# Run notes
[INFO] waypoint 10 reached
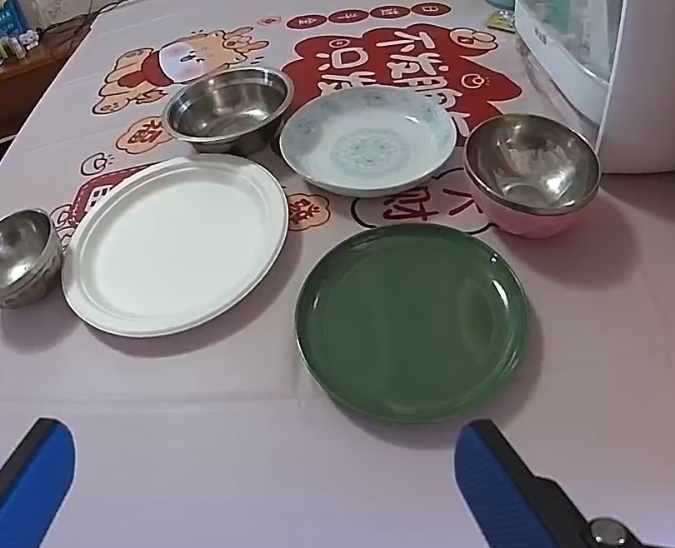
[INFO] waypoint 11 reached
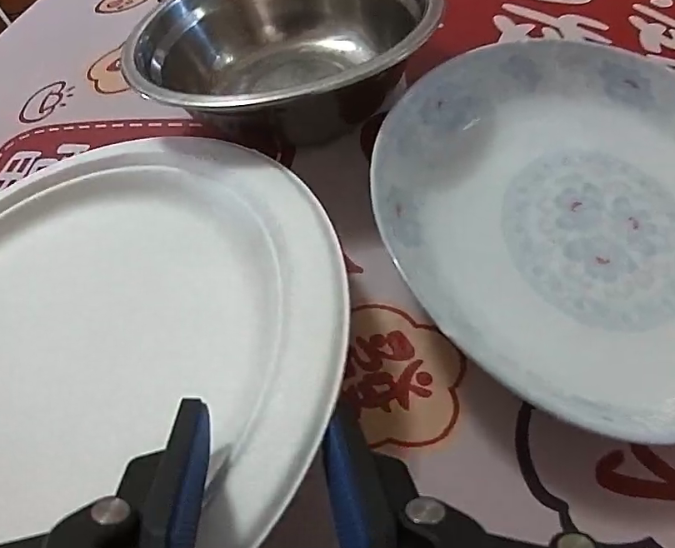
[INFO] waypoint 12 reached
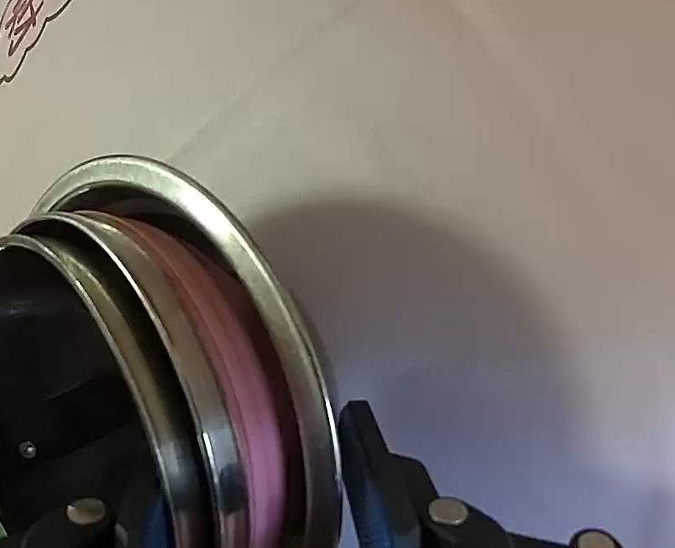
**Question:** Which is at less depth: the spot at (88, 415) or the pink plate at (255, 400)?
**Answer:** the pink plate at (255, 400)

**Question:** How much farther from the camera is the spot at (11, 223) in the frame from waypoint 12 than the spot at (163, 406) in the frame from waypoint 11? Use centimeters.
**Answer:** 11.3 centimetres

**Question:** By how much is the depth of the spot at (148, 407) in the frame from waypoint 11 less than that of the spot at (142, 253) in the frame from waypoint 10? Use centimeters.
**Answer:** 32.3 centimetres

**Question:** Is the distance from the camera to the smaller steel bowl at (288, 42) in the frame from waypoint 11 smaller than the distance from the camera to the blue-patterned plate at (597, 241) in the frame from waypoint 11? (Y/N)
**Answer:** N

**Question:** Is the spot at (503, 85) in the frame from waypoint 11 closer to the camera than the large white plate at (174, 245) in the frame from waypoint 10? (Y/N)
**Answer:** Y

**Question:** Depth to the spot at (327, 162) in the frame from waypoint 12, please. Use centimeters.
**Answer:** 14.4 centimetres

